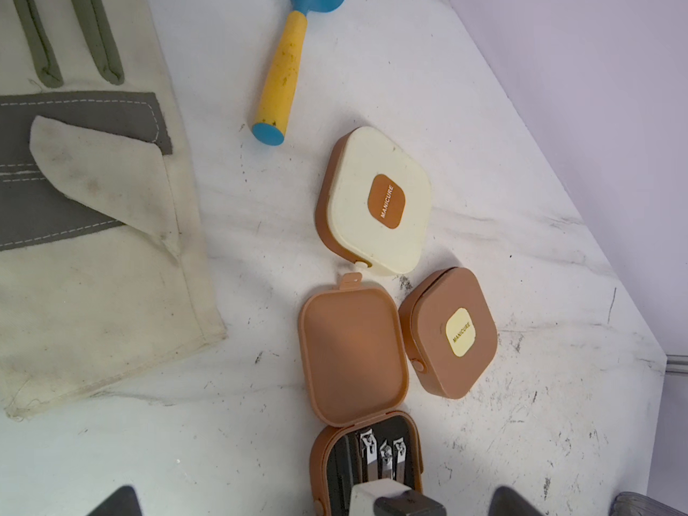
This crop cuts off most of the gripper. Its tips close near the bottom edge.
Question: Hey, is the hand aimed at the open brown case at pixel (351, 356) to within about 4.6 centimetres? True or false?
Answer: False

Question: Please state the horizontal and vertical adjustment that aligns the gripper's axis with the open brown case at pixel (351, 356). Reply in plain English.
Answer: The sideways and vertical offset from the gripper's axis to the open brown case at pixel (351, 356) is 2.7 centimetres to the right and 9.7 centimetres down.

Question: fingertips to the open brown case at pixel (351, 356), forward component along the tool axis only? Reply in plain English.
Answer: Measured along the approach axis, the fingertips are short of the open brown case at pixel (351, 356) by 20.5 centimetres.

